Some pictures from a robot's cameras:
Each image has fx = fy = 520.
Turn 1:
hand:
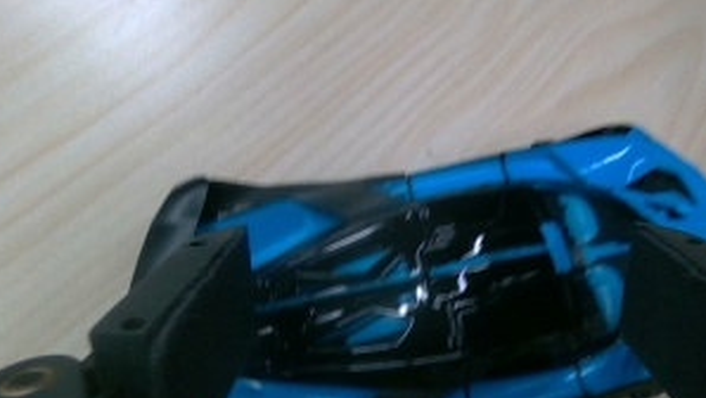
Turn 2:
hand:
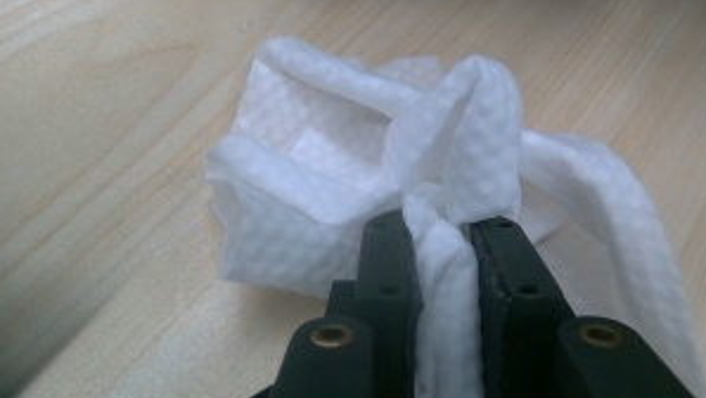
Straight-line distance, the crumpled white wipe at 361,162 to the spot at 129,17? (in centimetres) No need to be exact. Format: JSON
{"value_cm": 8}
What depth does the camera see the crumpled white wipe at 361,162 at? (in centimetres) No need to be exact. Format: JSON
{"value_cm": 10}
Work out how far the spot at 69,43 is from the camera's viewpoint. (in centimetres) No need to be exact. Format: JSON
{"value_cm": 13}
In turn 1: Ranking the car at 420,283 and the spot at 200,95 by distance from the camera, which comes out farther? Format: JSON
{"value": "spot at 200,95"}
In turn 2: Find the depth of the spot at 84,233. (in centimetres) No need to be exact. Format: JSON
{"value_cm": 11}
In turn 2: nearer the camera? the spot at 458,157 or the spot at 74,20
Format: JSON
{"value": "spot at 458,157"}
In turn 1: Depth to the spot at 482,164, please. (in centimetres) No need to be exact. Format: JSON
{"value_cm": 13}
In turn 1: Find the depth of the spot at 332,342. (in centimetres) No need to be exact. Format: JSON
{"value_cm": 10}
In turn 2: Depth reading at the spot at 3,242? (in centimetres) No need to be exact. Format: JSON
{"value_cm": 11}
